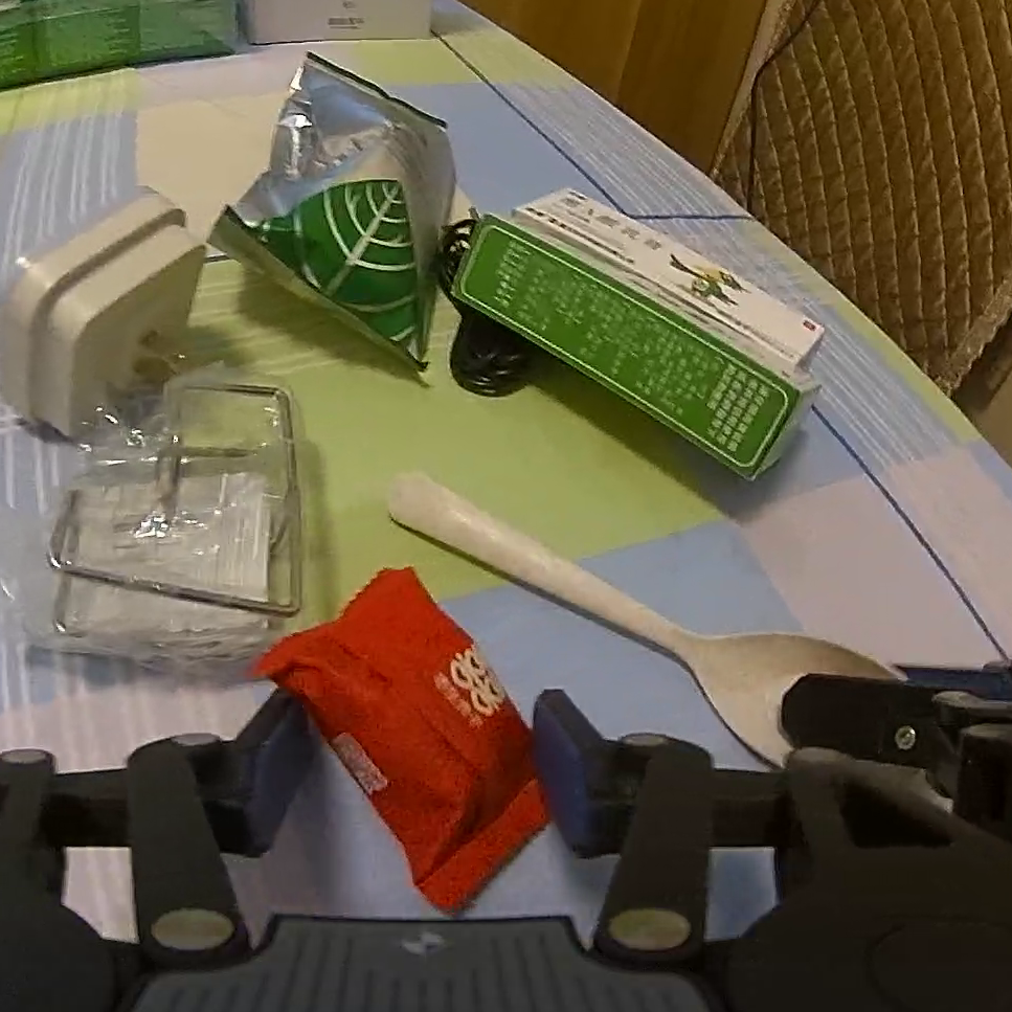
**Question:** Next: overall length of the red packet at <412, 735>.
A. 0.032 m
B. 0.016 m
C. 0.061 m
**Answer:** C

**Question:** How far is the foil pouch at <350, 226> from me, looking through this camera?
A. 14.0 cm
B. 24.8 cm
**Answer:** B

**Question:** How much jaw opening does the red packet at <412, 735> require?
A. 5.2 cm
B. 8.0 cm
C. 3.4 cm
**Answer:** C

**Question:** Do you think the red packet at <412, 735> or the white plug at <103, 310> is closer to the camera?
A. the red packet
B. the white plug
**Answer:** A

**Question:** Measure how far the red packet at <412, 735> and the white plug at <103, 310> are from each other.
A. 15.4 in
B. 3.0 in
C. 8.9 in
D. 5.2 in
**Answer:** D

